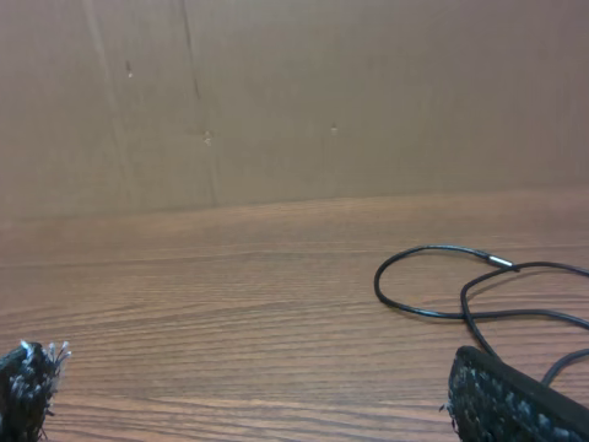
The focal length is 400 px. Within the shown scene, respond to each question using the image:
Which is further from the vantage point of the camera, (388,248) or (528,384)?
(388,248)

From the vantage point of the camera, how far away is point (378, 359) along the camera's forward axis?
0.335m

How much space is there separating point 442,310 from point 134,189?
501mm

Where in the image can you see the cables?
(509, 268)

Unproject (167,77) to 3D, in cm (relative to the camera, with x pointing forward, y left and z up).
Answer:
(56.7, 18.7, 21.0)

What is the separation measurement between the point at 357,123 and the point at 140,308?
0.390 metres

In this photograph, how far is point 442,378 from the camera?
314 mm

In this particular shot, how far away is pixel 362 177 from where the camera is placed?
0.623 metres

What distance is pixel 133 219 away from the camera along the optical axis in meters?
0.632

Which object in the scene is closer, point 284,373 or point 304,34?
point 284,373

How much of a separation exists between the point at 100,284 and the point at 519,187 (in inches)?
23.69

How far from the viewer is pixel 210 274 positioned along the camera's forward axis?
469 millimetres

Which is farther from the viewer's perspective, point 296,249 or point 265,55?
point 265,55

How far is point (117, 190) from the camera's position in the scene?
25.48 inches

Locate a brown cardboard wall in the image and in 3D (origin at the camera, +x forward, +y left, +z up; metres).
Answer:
(236, 100), at (0.579, 0.086, 0.178)

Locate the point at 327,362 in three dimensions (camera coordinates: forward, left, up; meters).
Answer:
(0.334, -0.026, -0.118)

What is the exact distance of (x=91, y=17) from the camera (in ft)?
1.751

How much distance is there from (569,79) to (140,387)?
2.085ft

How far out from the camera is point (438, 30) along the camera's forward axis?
21.04 inches
